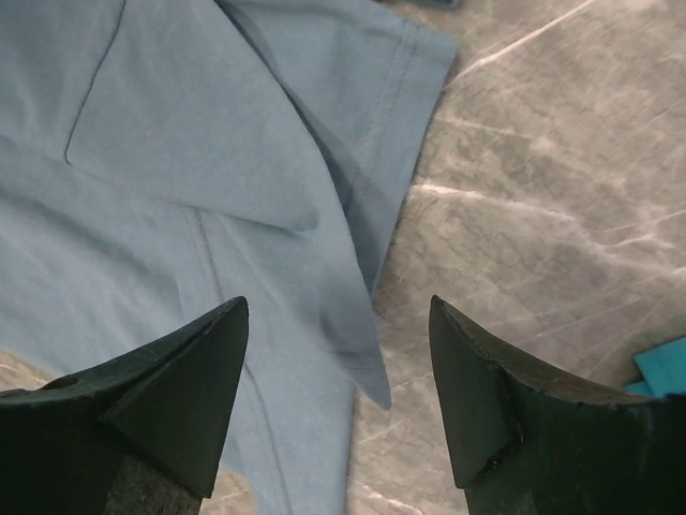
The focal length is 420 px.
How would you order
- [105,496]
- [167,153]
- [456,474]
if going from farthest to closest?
[167,153] → [456,474] → [105,496]

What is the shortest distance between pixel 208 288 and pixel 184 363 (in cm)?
13.7

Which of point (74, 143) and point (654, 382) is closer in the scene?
point (654, 382)

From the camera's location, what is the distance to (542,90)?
17.2 centimetres

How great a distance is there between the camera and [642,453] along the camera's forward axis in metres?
0.043

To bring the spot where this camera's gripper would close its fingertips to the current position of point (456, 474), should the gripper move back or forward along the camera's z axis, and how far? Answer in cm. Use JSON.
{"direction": "back", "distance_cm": 3.9}

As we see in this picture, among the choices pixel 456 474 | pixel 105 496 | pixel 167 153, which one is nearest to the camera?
pixel 105 496

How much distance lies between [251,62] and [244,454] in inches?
8.54

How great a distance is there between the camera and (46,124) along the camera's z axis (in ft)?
0.706

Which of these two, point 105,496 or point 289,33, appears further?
point 289,33

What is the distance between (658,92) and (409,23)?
10.3cm

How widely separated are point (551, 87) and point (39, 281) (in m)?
0.288

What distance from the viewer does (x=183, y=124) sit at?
20.2 cm

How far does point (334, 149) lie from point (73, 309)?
18.3cm

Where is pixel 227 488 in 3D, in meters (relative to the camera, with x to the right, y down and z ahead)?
(-0.078, 0.148, 0.265)

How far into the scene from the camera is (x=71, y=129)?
0.699 ft

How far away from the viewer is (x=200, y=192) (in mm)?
210

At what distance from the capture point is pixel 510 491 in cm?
7.5

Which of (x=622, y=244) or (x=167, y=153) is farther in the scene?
(x=167, y=153)

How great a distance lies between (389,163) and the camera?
0.190 metres

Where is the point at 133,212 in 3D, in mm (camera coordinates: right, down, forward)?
(-115, -22, 221)

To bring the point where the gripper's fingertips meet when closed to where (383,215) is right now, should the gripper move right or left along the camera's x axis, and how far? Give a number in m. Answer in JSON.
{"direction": "right", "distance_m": 0.020}

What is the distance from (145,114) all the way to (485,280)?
0.599ft

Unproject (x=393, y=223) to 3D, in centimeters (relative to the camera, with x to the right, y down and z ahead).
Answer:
(2.0, -1.5, 19.6)

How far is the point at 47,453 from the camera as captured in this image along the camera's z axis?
0.055 m

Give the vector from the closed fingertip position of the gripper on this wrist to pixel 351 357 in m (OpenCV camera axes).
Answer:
(0.005, 0.030, 0.049)

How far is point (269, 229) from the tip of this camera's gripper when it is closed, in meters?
0.077
